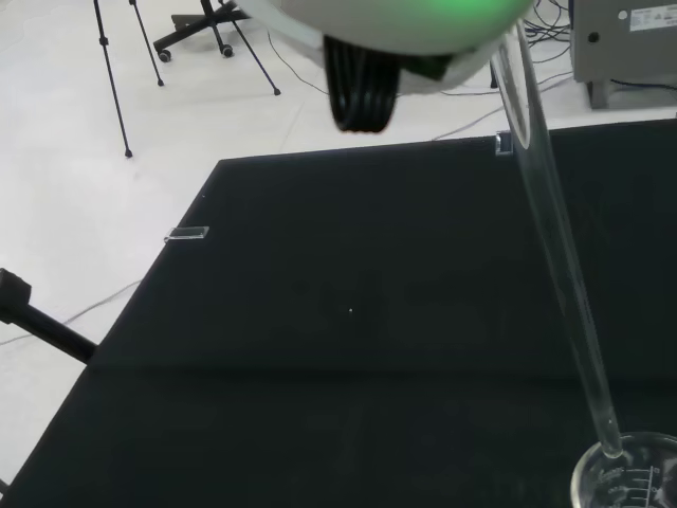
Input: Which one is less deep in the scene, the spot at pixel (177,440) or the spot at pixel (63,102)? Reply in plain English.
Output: The spot at pixel (177,440) is nearer.
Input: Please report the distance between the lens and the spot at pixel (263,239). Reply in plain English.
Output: 2.2 feet, roughly.
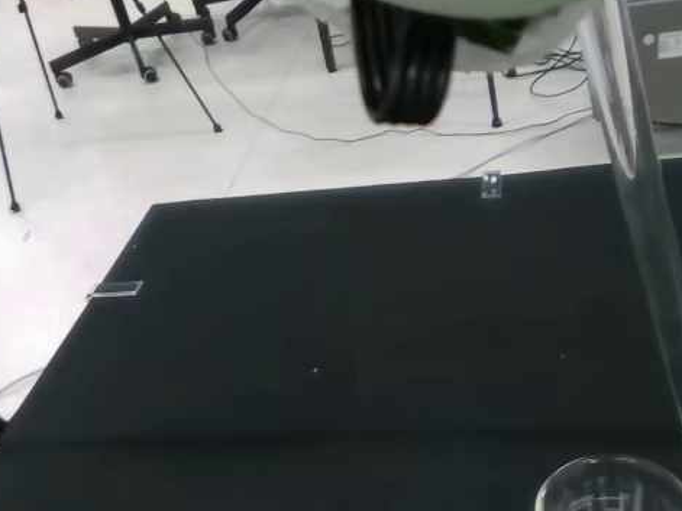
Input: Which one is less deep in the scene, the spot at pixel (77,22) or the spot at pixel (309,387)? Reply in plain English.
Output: The spot at pixel (309,387) is nearer.
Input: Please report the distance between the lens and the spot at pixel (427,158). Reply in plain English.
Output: 8.1 feet, roughly.
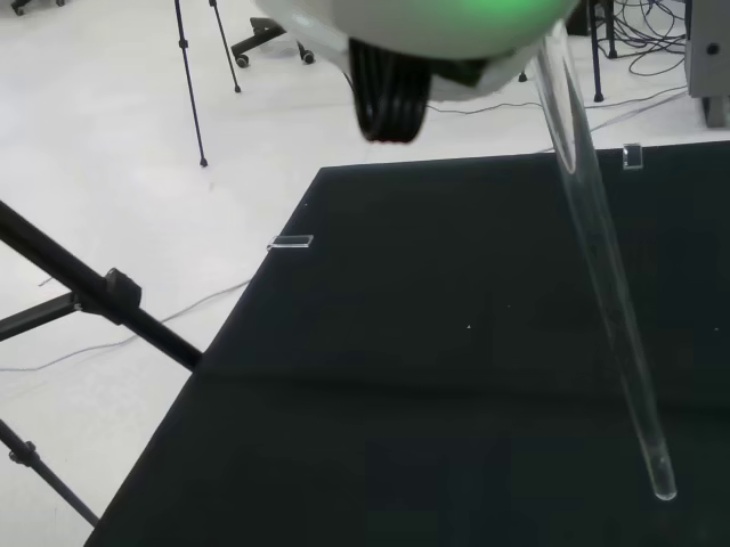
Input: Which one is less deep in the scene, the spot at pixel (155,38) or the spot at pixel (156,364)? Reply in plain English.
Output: The spot at pixel (156,364) is nearer.
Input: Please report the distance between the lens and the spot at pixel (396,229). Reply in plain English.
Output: 2.3 feet, roughly.
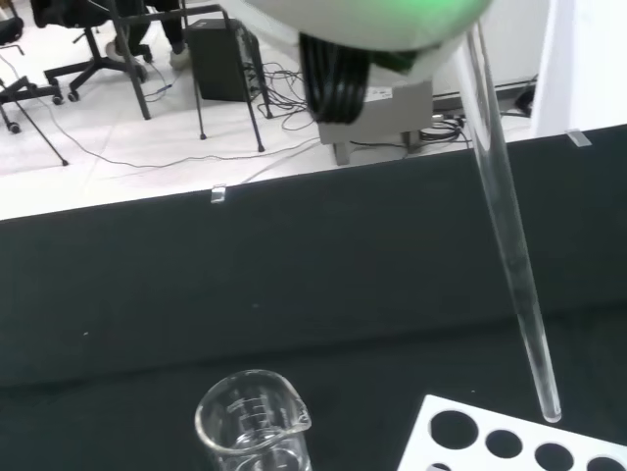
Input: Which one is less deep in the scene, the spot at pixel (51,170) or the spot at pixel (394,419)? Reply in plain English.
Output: The spot at pixel (394,419) is nearer.
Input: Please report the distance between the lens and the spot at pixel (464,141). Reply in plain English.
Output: 7.9 feet, roughly.
